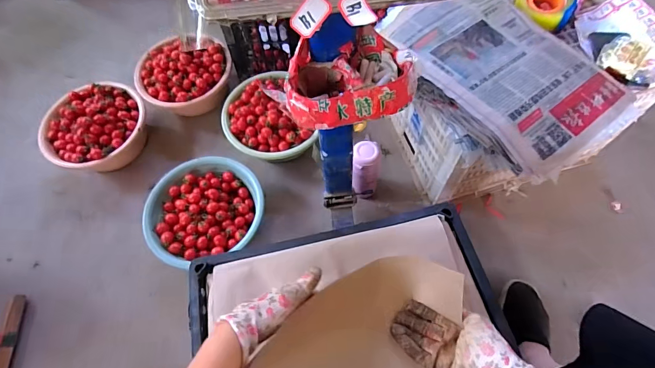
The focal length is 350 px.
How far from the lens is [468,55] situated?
2.026ft

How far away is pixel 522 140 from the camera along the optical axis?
548 mm

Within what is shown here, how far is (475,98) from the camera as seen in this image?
571 mm

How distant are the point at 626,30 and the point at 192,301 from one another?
3.096ft

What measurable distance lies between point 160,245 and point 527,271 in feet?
2.61

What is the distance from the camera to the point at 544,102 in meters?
0.57

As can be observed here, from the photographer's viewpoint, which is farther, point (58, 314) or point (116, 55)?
point (116, 55)

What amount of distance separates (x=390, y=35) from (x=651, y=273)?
2.336 ft

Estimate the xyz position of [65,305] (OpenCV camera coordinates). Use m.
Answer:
(-0.589, 0.274, 0.796)

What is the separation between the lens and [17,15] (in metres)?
1.18

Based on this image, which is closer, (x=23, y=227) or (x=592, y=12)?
(x=592, y=12)

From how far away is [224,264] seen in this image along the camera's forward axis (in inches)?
21.04

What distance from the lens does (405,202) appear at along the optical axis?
0.87 meters

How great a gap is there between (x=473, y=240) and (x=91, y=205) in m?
0.95

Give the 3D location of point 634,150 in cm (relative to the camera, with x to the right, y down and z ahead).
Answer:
(75.3, -8.3, 86.5)

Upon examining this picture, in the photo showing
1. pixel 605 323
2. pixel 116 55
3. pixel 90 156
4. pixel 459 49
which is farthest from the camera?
pixel 116 55

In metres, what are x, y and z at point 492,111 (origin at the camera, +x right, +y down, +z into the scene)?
(0.260, -0.114, 0.557)

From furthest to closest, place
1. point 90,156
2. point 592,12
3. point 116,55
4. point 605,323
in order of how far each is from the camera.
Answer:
point 116,55 → point 90,156 → point 592,12 → point 605,323

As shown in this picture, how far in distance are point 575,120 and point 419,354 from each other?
0.44 m

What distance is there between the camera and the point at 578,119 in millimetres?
564

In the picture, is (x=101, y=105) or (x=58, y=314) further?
(x=101, y=105)

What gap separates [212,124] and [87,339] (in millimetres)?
615

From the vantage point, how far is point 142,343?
0.79m
